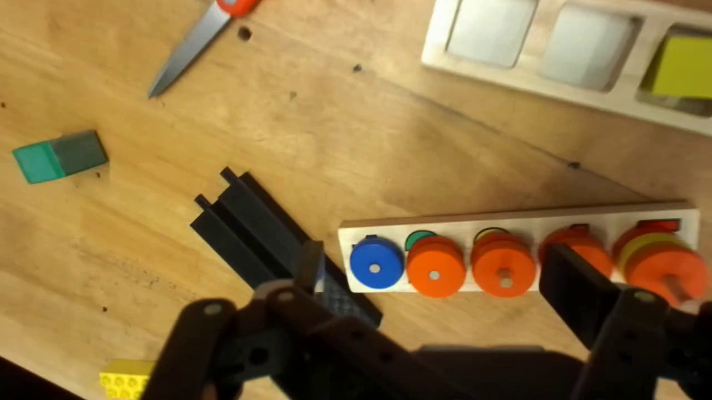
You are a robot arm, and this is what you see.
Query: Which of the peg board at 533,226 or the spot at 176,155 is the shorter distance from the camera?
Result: The peg board at 533,226
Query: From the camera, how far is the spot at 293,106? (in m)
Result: 0.271 m
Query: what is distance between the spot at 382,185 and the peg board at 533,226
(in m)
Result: 0.098 m
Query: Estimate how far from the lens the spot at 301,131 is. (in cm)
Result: 27.7 cm
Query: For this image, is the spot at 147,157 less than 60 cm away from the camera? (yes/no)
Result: Yes
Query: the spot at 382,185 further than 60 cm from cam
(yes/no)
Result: No
